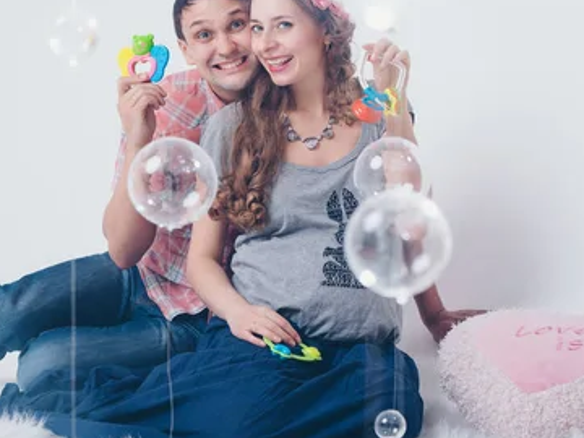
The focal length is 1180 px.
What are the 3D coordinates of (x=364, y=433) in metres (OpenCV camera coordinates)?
(0.10, 0.29, 1.61)

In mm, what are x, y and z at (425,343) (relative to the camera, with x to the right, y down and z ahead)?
(234, 217, 2072)

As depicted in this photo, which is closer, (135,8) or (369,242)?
(369,242)

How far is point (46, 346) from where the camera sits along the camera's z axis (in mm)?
1856

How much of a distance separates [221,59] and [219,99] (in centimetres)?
10

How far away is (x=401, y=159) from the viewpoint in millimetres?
1616

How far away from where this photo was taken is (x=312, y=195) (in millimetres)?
1770

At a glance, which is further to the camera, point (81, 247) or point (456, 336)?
point (81, 247)

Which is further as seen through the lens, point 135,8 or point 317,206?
point 135,8

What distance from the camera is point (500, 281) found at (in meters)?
2.18

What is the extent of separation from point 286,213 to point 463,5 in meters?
0.60

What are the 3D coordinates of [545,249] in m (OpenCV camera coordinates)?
(0.46, 0.05, 2.14)

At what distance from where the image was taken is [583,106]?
2.12 metres

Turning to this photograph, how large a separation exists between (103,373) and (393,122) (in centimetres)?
58

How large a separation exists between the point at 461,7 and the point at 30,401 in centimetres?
102

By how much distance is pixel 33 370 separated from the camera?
184cm

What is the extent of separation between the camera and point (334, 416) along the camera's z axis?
160 centimetres

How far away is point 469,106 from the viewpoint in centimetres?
213

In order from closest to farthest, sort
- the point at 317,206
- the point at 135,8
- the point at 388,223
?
the point at 388,223 < the point at 317,206 < the point at 135,8

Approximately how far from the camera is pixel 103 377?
5.71ft

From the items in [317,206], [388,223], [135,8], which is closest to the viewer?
[388,223]

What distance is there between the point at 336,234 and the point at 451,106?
49 centimetres

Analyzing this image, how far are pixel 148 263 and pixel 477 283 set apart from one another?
639mm
